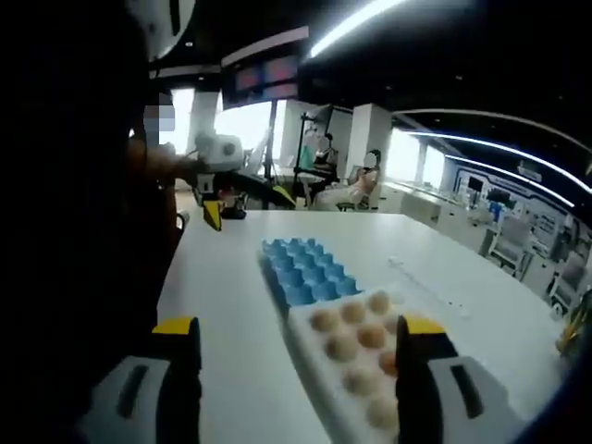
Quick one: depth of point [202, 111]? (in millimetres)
3436 mm.

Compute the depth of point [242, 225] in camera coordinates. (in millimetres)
627 mm.

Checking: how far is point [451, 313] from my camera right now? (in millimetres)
296 mm.

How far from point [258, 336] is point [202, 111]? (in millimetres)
4770 mm.

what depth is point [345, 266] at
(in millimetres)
459 mm.

